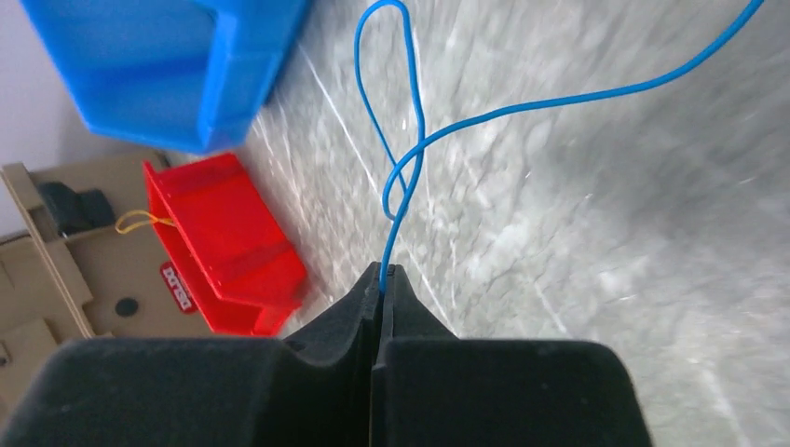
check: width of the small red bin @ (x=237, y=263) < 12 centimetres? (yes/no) no
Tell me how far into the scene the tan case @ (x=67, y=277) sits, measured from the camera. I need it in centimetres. Depth: 46.4 centimetres.
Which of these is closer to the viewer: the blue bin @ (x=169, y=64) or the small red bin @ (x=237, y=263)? The blue bin, it seems.
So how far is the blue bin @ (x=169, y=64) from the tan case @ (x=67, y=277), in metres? Close to 0.333 metres.
